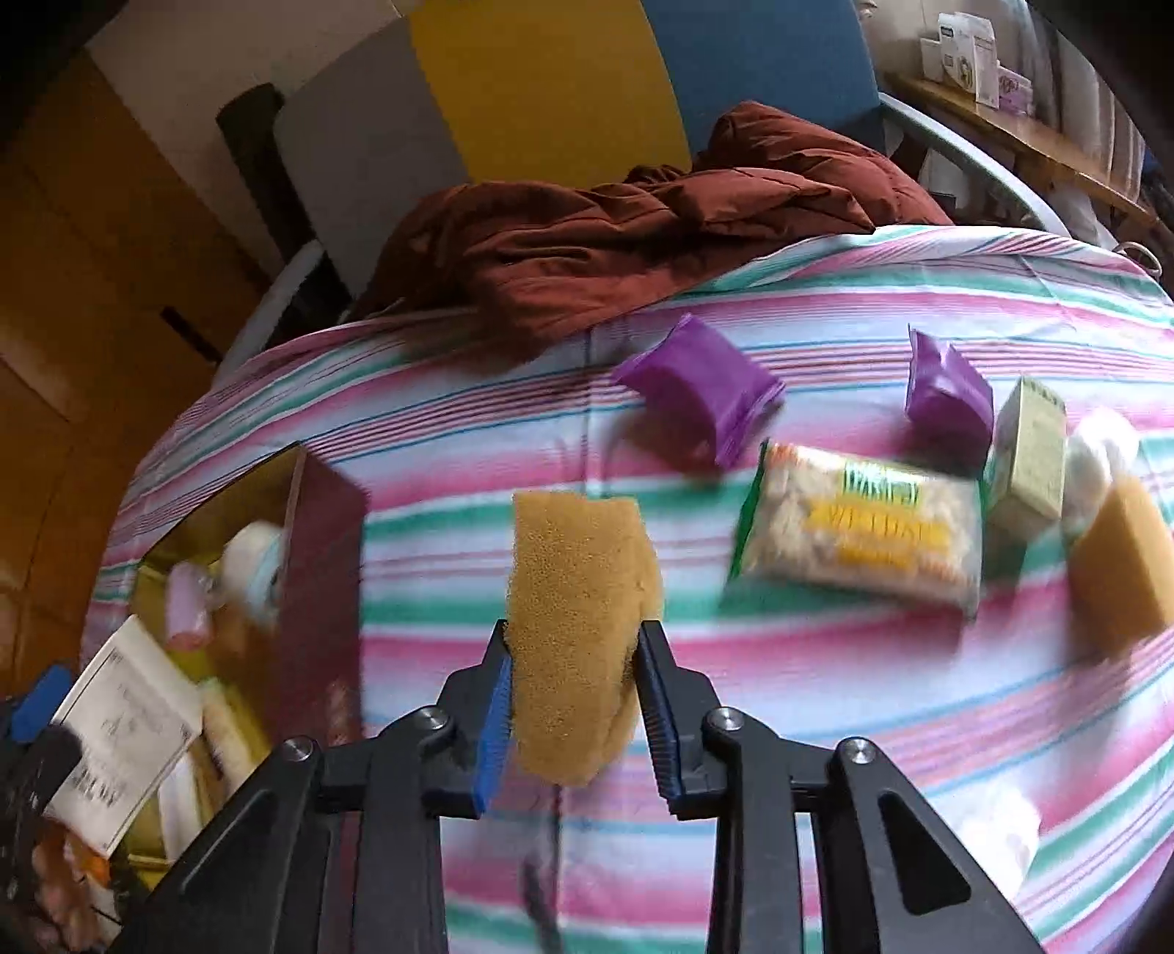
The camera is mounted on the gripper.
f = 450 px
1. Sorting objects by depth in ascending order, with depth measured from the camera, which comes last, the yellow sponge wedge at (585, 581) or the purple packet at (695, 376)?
the purple packet
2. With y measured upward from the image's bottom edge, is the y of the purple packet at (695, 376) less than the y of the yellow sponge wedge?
no
